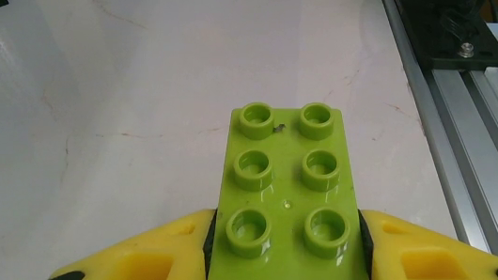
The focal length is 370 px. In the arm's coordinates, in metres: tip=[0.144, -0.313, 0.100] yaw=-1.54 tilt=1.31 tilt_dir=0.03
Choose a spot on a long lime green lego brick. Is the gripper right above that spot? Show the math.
Long lime green lego brick: pixel (284, 199)
Where the gripper would land: (290, 232)
Gap right in the picture ≈ -0.001 m
Gap up in the picture ≈ -0.001 m
Picture right, in the arm's axes = (cos(yaw), sin(yaw)) = (cos(-1.54), sin(-1.54)) = (0.031, -1.000)
Picture up, in the arm's axes = (-sin(yaw), cos(yaw)) = (1.000, 0.031)
Move = gap right · picture right + gap up · picture up = -0.001 · (0.031, -1.000) + (-0.001) · (1.000, 0.031) = (-0.001, 0.001) m
Goal = tip + move = (0.144, -0.313) + (-0.001, 0.001) = (0.143, -0.312) m
Length of the move = √((-0.001)² + 0.001²) = 0.001 m
Lined up (within 0.02 m)? 0.001 < 0.02, so yes
